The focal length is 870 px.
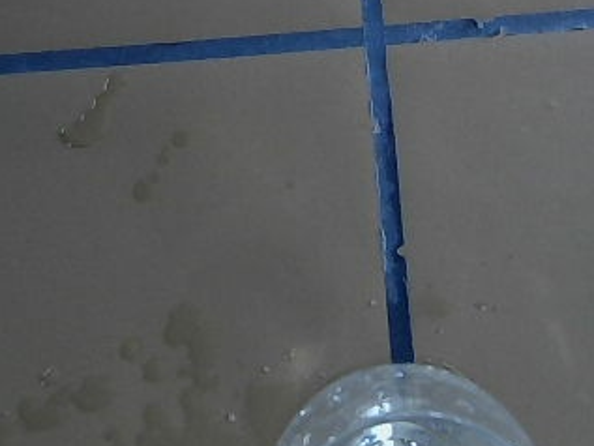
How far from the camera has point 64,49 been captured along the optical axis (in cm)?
41.4

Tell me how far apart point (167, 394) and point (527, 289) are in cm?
16.6

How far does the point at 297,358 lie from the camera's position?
1.279 feet

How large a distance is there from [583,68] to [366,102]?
10.4 centimetres

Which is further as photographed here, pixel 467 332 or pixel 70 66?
pixel 70 66

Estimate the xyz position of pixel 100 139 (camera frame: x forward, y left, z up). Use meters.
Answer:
(0.408, 0.091, 0.039)

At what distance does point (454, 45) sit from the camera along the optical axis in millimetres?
402

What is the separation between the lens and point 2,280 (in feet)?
1.322

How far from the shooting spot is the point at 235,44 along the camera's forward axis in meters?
0.409

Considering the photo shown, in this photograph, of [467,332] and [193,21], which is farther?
[193,21]

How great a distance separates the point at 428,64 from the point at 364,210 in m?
0.076

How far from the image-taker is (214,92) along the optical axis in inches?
16.02

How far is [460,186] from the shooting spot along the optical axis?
0.394m

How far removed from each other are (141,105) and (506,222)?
178 mm

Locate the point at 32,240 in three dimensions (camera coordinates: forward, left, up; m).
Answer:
(0.404, 0.119, -0.008)

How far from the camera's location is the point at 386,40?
405 mm

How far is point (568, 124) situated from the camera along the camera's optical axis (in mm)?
395

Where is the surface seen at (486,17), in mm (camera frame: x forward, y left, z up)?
(403, -90, 98)

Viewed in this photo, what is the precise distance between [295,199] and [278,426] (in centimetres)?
10.0

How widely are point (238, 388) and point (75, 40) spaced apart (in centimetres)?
18.0
